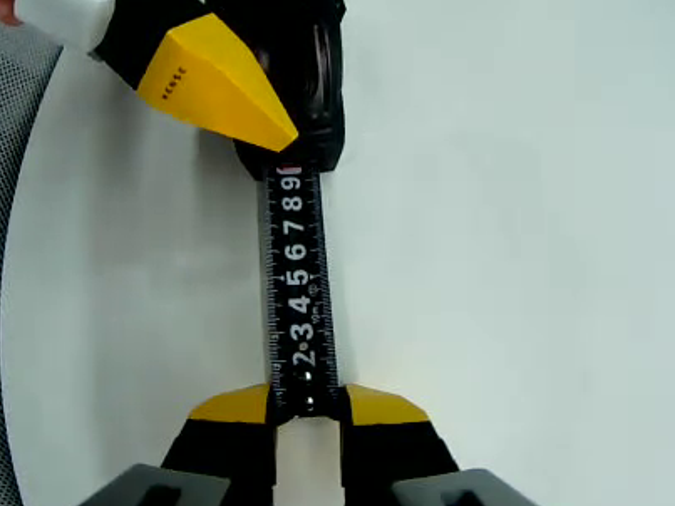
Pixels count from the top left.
Planning a pinch grasp: is the tape measure at [304, 379] narrower than the 1 centimeter finger gap? (Y/N)

N

